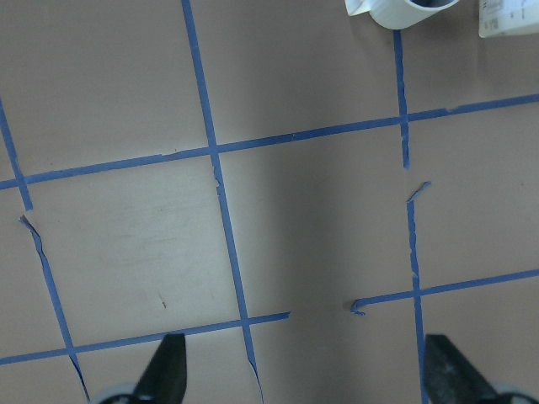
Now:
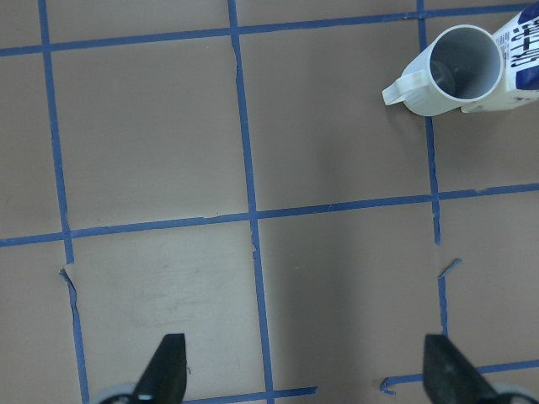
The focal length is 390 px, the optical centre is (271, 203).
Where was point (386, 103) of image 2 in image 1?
[350, 13]
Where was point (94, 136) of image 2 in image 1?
[32, 73]
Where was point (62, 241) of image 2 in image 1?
[17, 188]
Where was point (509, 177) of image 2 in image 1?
[482, 93]
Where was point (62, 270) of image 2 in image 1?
[22, 217]
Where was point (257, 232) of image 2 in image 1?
[219, 167]
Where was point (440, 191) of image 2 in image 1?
[409, 112]
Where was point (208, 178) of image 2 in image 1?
[162, 112]
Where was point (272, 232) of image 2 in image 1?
[235, 166]
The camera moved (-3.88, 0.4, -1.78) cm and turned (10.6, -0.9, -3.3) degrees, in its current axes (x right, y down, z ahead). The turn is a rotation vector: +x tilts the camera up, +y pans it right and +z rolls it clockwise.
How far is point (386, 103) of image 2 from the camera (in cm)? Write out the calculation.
In image 1: (350, 13)
Lens distortion: small
Corrected for the turn = (350, 13) rotated by (-10.6, 0.9, 3.3) degrees = (359, 100)
Shift in x = 359 - 386 = -27 px
Pixels from centre = 359 - 271 = 88 px
Depth = (focal length * move right - pixels from centre * move ahead) / shift = (390 * (-3.88) - 88 * (-1.78)) / (-27) = (-1513.2 - (-156.64)) / (-27) = -1356.56 / (-27) = 50.2 cm
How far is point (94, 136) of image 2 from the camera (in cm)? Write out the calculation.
In image 1: (32, 73)
Lens distortion: small
Corrected for the turn = (32, 73) rotated by (-10.6, 0.9, 3.3) degrees = (56, 138)
Shift in x = 56 - 94 = -38 px
Pixels from centre = 56 - 271 = -215 px
Depth = (focal length * move right - pixels from centre * move ahead) / shift = (390 * (-3.88) - (-215) * (-1.78)) / (-38) = (-1513.2 - 382.7) / (-38) = -1895.9 / (-38) = 49.9 cm
